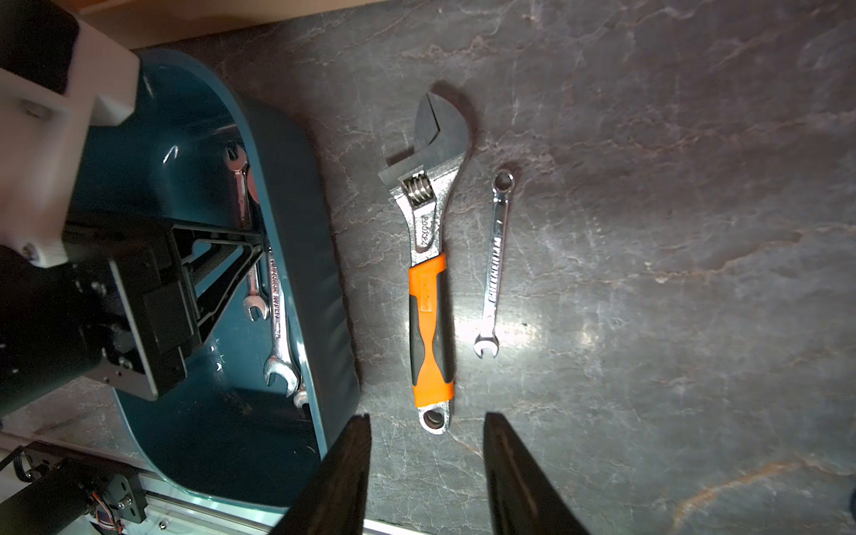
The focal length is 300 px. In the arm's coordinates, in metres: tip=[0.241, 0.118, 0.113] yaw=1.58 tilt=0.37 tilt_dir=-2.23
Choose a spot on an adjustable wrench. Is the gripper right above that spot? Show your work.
Adjustable wrench: at (420, 179)
Going straight down, the gripper lands at: (472, 308)
Gap right in the picture ~ -0.030 m
Gap up in the picture ~ 0.075 m
Picture right, in the arm's axes = (cos(yaw), sin(yaw)) = (cos(1.58), sin(1.58)) = (-0.009, 1.000)
Picture up, in the arm's axes = (-sin(yaw), cos(yaw)) = (-1.000, -0.009)
Move = gap right * picture right + gap up * picture up = -0.030 * (-0.009, 1.000) + 0.075 * (-1.000, -0.009) = (-0.075, -0.031) m
Target = tip + move = (0.241, 0.118) + (-0.075, -0.031) = (0.166, 0.087) m
Distance to move = sqrt((-0.075)**2 + (-0.031)**2) = 0.081 m
Lined up (within 0.02 m)? 0.081 >= 0.02, so no
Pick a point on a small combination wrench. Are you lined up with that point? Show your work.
Small combination wrench: at (486, 344)
Going straight down, the gripper lands at: (472, 308)
Gap right in the picture ~ 0.010 m
Gap up in the picture ~ -0.021 m
Picture right, in the arm's axes = (cos(yaw), sin(yaw)) = (cos(1.58), sin(1.58)) = (-0.009, 1.000)
Picture up, in the arm's axes = (-sin(yaw), cos(yaw)) = (-1.000, -0.009)
Move = gap right * picture right + gap up * picture up = 0.010 * (-0.009, 1.000) + (-0.021) * (-1.000, -0.009) = (0.021, 0.010) m
Target = tip + move = (0.241, 0.118) + (0.021, 0.010) = (0.262, 0.128) m
Distance to move = sqrt(0.021**2 + 0.010**2) = 0.023 m
Lined up (within 0.02 m)? 0.023 >= 0.02, so no
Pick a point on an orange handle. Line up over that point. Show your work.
Orange handle: at (432, 370)
Going straight down, the gripper lands at: (472, 308)
Gap right in the picture ~ -0.022 m
Gap up in the picture ~ -0.038 m
Picture right, in the arm's axes = (cos(yaw), sin(yaw)) = (cos(1.58), sin(1.58)) = (-0.009, 1.000)
Picture up, in the arm's axes = (-sin(yaw), cos(yaw)) = (-1.000, -0.009)
Move = gap right * picture right + gap up * picture up = -0.022 * (-0.009, 1.000) + (-0.038) * (-1.000, -0.009) = (0.038, -0.022) m
Target = tip + move = (0.241, 0.118) + (0.038, -0.022) = (0.279, 0.096) m
Distance to move = sqrt(0.038**2 + (-0.022)**2) = 0.044 m
Already lined up (within 0.02 m)? 0.044 >= 0.02, so no
